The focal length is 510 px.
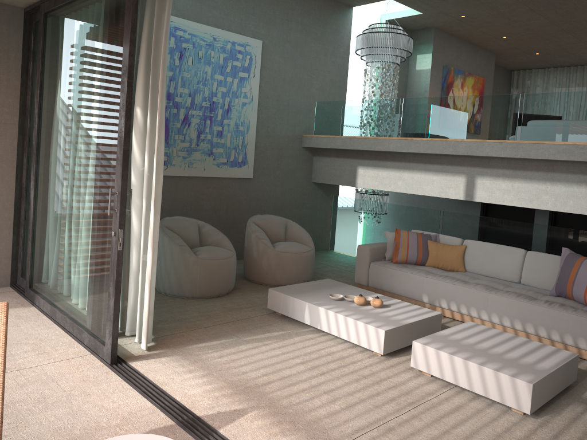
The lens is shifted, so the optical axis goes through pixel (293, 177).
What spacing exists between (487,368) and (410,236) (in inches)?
110

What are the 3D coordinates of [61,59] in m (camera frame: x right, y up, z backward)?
(-2.09, 1.06, -4.57)

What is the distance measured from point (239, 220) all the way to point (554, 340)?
174 inches

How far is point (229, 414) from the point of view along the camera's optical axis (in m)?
3.09

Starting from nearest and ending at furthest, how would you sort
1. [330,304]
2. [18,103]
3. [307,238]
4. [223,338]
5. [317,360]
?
[317,360] < [223,338] < [330,304] < [18,103] < [307,238]

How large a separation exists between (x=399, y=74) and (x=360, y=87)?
43.2 inches

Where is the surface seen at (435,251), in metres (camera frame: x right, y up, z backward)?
(1.69, -0.89, -6.05)

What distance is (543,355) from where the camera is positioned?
3795 millimetres

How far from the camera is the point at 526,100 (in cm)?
592

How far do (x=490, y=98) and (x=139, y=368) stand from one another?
497 cm

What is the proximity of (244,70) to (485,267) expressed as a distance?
165 inches

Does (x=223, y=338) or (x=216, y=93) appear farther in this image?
(x=216, y=93)

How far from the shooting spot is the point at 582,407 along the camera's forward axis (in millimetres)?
3542

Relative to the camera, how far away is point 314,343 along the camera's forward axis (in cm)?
438

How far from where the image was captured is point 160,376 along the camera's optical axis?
353 cm

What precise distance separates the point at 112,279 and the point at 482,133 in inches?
185

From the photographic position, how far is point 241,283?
20.3ft

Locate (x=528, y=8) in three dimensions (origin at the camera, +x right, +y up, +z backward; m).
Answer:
(3.86, 2.76, -8.30)

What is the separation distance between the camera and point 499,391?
341 centimetres

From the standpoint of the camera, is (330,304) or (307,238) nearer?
(330,304)

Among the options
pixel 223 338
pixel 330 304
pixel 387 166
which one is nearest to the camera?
pixel 223 338

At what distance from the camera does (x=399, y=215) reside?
7.85 meters

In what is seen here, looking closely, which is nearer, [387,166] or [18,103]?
[18,103]
